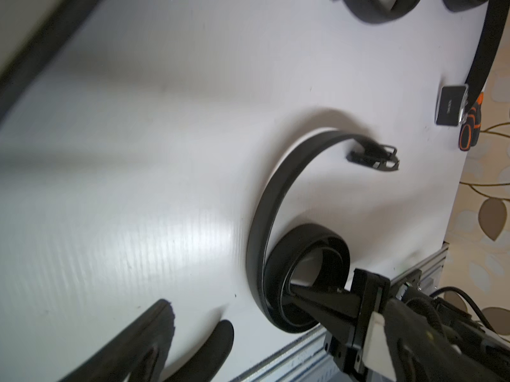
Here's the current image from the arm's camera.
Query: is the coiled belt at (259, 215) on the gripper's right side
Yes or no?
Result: no
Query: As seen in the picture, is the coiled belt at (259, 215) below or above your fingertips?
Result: above
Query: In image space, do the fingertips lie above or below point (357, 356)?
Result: above
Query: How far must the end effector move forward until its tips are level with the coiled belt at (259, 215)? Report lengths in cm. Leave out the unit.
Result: 11.9
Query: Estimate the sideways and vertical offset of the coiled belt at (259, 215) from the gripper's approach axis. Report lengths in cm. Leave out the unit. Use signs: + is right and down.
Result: [-2.0, 3.0]
